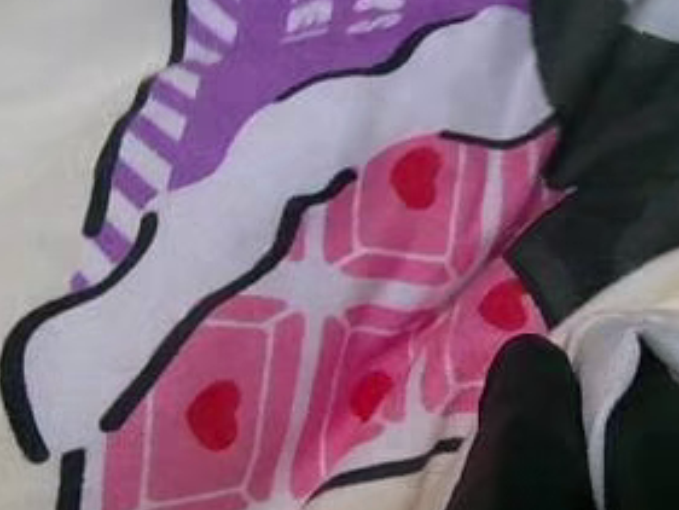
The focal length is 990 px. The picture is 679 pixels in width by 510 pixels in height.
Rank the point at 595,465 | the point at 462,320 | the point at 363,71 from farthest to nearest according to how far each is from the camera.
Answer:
the point at 363,71, the point at 462,320, the point at 595,465

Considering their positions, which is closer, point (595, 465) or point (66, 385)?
point (595, 465)

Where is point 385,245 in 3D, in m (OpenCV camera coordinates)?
(0.007, -0.002, 0.155)

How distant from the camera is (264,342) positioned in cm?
15.1

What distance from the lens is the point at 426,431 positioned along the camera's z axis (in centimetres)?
13.5

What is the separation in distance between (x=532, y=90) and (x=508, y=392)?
8.7 centimetres

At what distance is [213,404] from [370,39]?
6.6 cm

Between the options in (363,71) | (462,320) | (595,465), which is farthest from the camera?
(363,71)

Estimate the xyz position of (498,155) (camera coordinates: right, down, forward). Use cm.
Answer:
(2.6, -1.6, 15.8)

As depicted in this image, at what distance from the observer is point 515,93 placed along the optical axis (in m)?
0.162

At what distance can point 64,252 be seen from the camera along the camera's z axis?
159mm

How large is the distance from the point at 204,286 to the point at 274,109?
0.108ft

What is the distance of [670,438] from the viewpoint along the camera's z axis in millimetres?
76

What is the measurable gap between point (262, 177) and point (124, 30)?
41 mm

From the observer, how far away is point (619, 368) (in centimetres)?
8.6

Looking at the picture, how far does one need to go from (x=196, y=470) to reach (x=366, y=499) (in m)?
0.025

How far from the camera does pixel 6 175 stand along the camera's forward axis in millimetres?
165

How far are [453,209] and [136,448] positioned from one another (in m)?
0.059

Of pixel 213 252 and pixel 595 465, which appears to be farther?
pixel 213 252

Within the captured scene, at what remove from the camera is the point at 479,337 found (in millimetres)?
143

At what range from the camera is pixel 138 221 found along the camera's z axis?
16.0 centimetres

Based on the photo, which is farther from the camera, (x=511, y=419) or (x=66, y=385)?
(x=66, y=385)

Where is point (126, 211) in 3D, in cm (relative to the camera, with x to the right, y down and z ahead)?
(-3.2, -0.7, 16.1)
